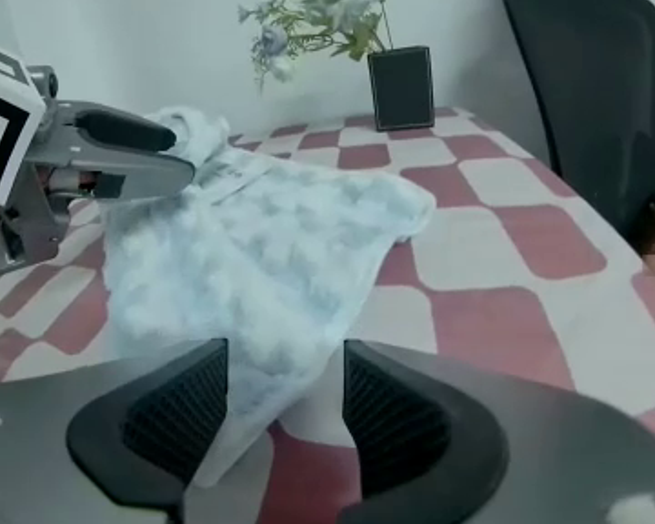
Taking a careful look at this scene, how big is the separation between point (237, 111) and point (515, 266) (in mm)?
601

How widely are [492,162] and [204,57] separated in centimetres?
59.1

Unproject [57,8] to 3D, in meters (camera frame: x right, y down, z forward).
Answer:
(-0.664, -0.614, 0.291)

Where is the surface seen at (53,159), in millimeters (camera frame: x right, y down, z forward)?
(-159, -54, 105)

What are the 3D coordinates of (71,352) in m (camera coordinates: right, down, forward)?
(-0.175, 0.074, 0.145)

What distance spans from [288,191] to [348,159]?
11.9 cm

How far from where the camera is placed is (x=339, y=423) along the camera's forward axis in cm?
11.8

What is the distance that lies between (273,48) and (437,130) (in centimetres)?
26.0

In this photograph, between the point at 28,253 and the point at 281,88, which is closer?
the point at 28,253

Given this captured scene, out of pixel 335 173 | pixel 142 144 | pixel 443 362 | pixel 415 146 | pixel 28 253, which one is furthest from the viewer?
pixel 415 146

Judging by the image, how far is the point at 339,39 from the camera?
0.287 metres

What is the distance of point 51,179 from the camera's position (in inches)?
4.43

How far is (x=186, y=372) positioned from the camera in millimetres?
83

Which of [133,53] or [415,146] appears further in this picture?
[133,53]

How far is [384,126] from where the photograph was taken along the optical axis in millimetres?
389

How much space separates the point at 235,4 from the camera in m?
0.383

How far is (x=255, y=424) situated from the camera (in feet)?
0.407

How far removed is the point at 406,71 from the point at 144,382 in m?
0.431

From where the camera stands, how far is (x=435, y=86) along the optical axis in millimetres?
480

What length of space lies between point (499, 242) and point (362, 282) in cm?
10.7

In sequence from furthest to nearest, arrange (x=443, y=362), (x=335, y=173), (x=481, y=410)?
1. (x=335, y=173)
2. (x=443, y=362)
3. (x=481, y=410)

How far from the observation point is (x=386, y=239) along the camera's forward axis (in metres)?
0.192

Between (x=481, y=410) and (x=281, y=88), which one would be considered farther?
(x=281, y=88)
